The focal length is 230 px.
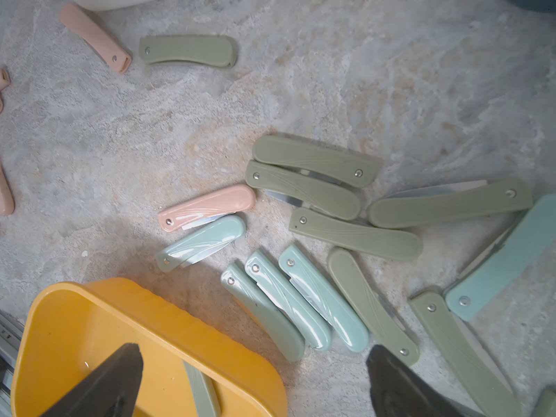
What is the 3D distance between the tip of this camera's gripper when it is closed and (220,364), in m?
0.095

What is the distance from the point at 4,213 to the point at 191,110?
0.928 ft

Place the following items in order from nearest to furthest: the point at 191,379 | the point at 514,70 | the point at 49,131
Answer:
the point at 514,70 < the point at 191,379 < the point at 49,131

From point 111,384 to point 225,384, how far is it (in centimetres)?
10.7

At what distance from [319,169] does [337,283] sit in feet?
0.296

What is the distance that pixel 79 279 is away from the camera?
250mm

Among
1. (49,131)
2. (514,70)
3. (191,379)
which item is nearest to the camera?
(514,70)

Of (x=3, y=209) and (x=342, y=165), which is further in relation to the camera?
(x=3, y=209)

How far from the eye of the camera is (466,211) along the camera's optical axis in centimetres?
18.7

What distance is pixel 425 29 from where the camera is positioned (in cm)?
19.7

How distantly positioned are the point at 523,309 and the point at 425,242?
7.6cm

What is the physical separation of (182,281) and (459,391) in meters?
0.249

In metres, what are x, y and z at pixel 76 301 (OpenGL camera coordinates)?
(-0.203, -0.087, -0.210)

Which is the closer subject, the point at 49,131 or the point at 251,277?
the point at 251,277

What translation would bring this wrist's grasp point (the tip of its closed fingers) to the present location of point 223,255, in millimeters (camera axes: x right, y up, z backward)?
(-44, 12, -130)

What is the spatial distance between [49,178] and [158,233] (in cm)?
16.5

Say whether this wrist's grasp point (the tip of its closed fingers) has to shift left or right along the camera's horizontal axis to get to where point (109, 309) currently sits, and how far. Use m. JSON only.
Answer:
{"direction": "left", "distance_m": 0.121}

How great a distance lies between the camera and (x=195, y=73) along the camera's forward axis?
226 mm

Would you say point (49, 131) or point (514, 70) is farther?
point (49, 131)

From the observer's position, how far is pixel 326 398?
0.680ft

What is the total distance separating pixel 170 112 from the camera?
23.1 centimetres

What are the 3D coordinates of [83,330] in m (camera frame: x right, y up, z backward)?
(-0.215, -0.126, -0.229)

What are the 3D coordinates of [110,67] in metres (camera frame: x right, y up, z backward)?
(-0.177, 0.138, -0.232)

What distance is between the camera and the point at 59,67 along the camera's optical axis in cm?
25.1

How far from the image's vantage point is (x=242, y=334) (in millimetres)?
219

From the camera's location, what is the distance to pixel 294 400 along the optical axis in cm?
21.1

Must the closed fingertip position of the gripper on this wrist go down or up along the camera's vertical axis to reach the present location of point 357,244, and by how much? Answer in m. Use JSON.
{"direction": "up", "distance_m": 0.027}
